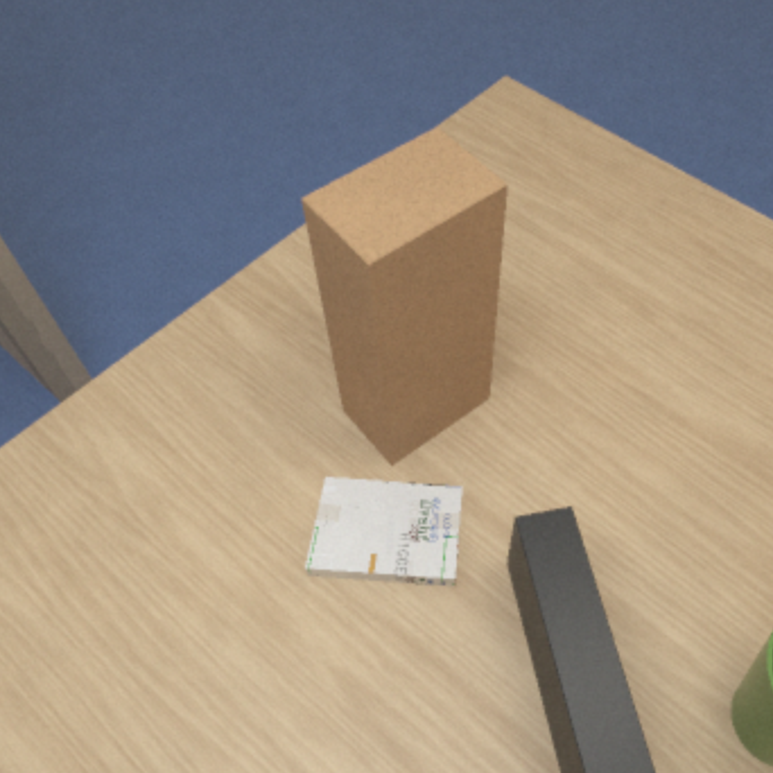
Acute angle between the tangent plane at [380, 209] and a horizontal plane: 0 deg
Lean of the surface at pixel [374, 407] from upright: 0 deg
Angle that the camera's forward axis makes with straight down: 34 deg
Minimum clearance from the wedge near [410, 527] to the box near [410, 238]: 13 millimetres
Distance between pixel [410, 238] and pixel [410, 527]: 237 millimetres
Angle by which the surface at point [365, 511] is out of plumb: 79 deg
